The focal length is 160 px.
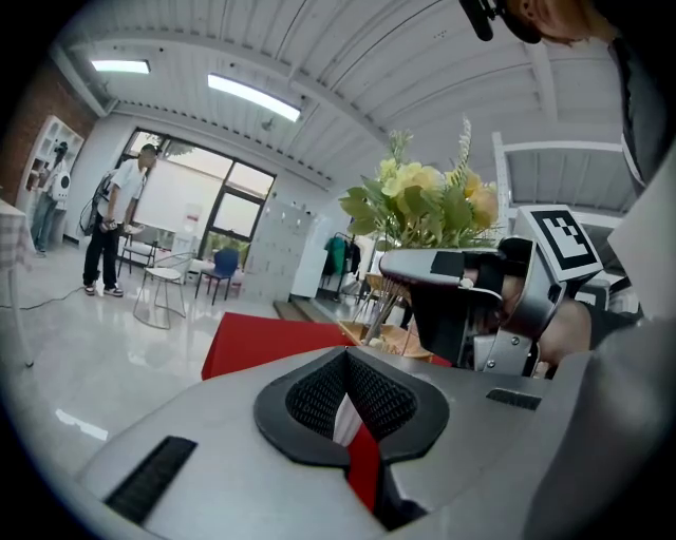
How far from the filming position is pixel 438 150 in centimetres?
149.7

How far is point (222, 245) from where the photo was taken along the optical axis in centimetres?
275.9

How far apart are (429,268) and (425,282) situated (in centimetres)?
1.1

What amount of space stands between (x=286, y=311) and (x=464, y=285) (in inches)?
100.84

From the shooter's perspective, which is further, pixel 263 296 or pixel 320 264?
pixel 320 264

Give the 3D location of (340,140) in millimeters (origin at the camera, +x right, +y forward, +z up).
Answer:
(-14, 2121, 2033)

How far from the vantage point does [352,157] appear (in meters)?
2.459

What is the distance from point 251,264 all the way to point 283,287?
2.282 ft

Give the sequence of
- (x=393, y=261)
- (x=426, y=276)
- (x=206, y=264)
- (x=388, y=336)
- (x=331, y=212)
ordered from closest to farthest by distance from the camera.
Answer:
1. (x=426, y=276)
2. (x=393, y=261)
3. (x=388, y=336)
4. (x=206, y=264)
5. (x=331, y=212)

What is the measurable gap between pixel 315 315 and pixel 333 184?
292.4cm

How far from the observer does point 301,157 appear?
2.774 m

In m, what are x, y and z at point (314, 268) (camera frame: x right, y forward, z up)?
(-0.528, 3.059, 0.013)

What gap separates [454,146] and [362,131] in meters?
1.116

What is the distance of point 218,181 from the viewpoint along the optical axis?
2471 millimetres

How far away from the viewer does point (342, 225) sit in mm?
3805

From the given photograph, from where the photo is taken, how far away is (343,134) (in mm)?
1970

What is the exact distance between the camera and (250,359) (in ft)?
0.824

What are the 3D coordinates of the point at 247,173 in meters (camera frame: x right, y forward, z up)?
(-1.967, 2.772, 2.013)

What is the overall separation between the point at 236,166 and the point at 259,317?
3.685m

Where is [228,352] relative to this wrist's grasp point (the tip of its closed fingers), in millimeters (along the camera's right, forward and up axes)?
(-219, 132, -104)

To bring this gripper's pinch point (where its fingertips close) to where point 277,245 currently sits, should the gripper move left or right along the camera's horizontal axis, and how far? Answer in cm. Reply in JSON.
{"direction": "left", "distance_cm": 113.4}

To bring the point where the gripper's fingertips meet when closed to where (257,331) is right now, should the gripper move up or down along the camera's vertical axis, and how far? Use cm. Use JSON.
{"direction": "down", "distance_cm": 10.6}

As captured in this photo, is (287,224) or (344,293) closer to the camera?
(287,224)

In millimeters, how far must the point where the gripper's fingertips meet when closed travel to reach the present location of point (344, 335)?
430

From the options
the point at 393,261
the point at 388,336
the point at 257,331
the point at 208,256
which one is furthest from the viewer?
the point at 208,256

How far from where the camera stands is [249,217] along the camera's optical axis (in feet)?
9.780

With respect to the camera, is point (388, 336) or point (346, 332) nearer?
point (346, 332)
